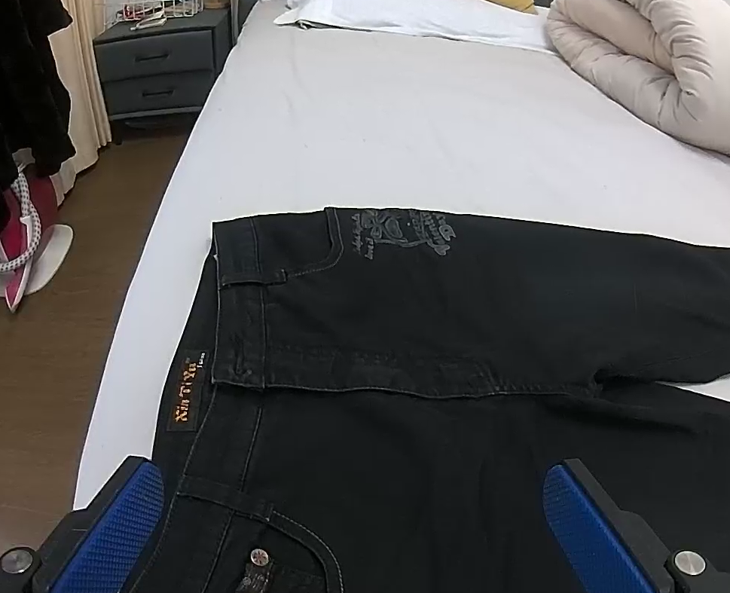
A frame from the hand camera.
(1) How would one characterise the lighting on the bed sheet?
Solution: Bright and fairly even.
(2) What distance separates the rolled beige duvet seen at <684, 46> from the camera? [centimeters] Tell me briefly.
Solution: About 81.9 cm.
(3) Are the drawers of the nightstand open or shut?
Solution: Shut.
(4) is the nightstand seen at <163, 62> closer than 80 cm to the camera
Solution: Nope
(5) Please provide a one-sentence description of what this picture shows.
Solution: A pair of black trousers lies on a bed with a pale sheet in front of two blue-padded gripper fingers, with a bundled beige duvet and a dark grey nightstand in the background.
